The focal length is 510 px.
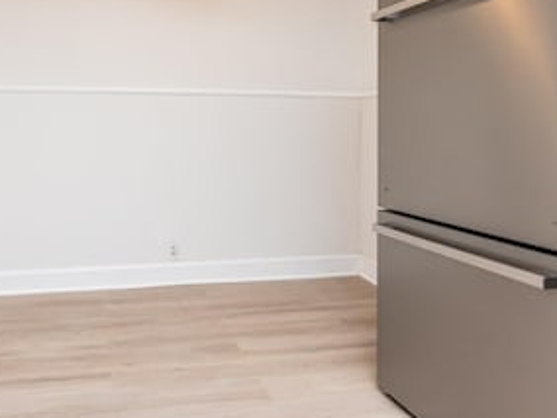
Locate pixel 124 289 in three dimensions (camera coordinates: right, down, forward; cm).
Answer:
(-101, 50, 324)

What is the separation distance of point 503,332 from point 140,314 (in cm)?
186

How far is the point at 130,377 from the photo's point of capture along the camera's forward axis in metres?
2.16

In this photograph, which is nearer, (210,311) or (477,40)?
(477,40)

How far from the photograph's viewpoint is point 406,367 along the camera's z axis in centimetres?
204

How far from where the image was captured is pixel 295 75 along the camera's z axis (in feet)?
11.5

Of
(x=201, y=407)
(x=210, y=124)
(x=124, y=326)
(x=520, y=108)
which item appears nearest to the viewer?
(x=520, y=108)

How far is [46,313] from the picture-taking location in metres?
2.76

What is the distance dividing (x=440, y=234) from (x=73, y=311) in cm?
201

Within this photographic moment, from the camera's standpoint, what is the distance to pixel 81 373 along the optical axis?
215 centimetres

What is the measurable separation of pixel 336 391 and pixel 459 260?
0.81 meters

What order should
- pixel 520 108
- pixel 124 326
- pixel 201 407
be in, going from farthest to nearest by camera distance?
1. pixel 124 326
2. pixel 201 407
3. pixel 520 108

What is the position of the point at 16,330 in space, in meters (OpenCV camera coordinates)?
(-1.35, 0.61, 2.51)

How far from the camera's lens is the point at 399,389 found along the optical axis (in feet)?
6.87

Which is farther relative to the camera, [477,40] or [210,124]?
[210,124]

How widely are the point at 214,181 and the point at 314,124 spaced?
81cm

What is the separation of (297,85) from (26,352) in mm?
2344

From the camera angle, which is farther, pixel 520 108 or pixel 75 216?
pixel 75 216

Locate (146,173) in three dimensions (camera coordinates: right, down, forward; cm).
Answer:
(-89, -24, 324)

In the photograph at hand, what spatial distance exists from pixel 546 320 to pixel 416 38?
0.96 metres

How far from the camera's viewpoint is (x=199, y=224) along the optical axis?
11.2 feet

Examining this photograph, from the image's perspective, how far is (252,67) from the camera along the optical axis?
11.2 ft

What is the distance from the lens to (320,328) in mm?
2819
